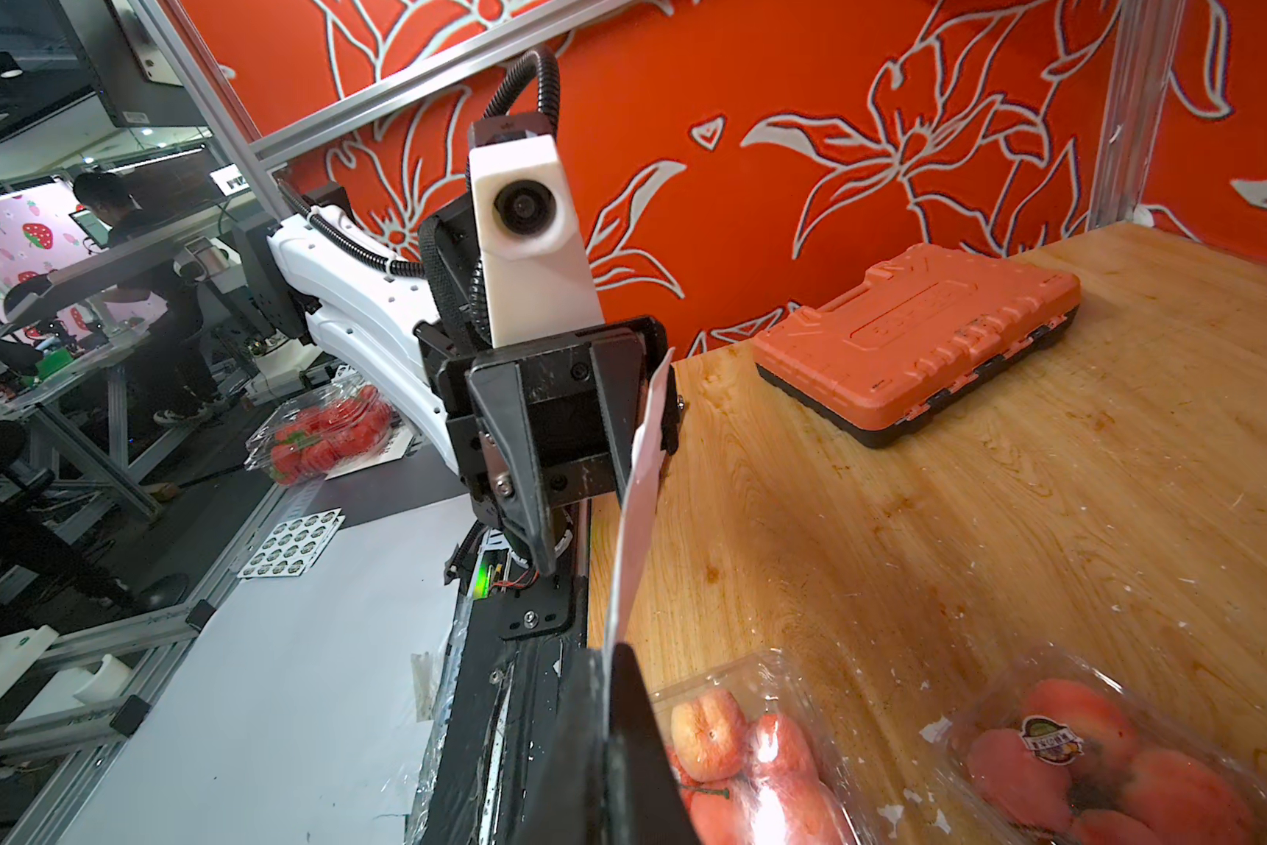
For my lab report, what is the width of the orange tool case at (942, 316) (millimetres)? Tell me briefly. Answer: The breadth of the orange tool case at (942, 316) is about 273mm.
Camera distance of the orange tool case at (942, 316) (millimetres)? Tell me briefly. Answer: From where the picture was taken, the orange tool case at (942, 316) is about 507mm away.
